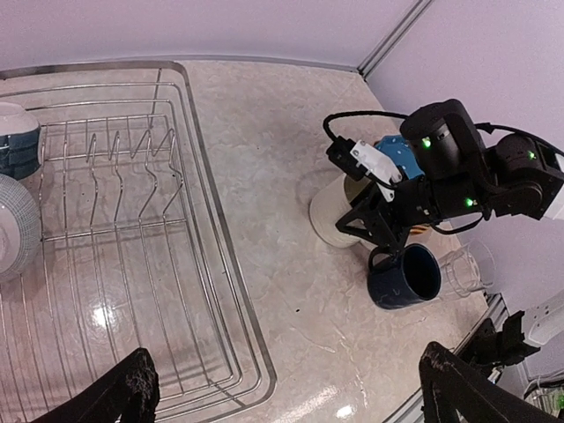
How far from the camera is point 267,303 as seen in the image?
15.35 inches

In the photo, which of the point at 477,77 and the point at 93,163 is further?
the point at 477,77

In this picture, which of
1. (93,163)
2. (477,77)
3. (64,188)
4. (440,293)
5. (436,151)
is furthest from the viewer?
(477,77)

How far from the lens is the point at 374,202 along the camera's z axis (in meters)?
0.36

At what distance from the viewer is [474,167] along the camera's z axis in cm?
25.9

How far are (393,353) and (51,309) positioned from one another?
477 millimetres

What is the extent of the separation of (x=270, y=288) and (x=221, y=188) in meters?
0.16

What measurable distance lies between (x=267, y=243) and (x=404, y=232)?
0.18m

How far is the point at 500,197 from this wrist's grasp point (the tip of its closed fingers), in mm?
271

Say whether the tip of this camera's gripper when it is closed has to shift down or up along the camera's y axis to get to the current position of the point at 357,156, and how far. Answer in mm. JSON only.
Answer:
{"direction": "up", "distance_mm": 114}

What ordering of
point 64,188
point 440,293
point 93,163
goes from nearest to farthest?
point 64,188 < point 93,163 < point 440,293

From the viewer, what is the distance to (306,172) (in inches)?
20.63

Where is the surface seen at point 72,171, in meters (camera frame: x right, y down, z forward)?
(-0.277, -0.054, 0.345)

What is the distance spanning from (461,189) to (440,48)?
1.885 ft

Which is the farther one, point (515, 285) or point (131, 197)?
point (515, 285)

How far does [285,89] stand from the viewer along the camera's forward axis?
60.6 centimetres

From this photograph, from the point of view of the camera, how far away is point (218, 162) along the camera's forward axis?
1.492 ft

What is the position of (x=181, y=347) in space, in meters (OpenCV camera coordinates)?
(-0.115, 0.154, 0.319)

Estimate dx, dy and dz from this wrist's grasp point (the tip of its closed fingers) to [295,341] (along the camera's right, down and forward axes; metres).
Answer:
(0.015, 0.117, 0.288)

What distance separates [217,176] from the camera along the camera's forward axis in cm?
44.3

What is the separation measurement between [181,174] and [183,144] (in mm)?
58

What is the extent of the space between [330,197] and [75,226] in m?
0.34

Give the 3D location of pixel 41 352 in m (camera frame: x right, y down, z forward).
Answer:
(-0.261, 0.151, 0.242)

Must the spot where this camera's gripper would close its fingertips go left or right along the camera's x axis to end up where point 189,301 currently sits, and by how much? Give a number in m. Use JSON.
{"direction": "left", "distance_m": 0.111}

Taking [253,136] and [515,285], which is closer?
[253,136]

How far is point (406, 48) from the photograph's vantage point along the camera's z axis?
0.72 metres

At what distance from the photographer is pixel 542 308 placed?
0.41 m
